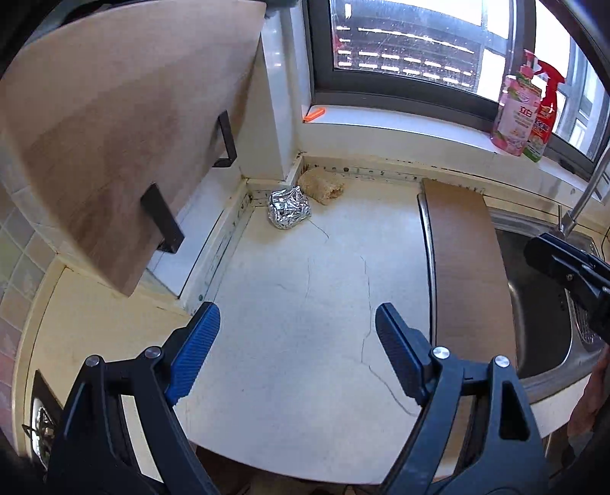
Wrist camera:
Q: Please determine whether the cream counter near (297, 305) is closer to the camera than the tan crumpled paper wad near (322, 186). (Y/N)
A: Y
Q: Please determine whether point (472, 209) is closer to the camera than the brown cardboard sheet near (465, 259). (Y/N)
A: N
Q: Please determine whether point (313, 422) is closer to the camera than point (297, 267). (Y/N)
A: Y
Q: Please determine whether point (299, 215) is closer to the camera than point (322, 390). (Y/N)
A: N
Q: Please determine whether point (267, 348) is closer to the camera than point (354, 238). (Y/N)
A: Y
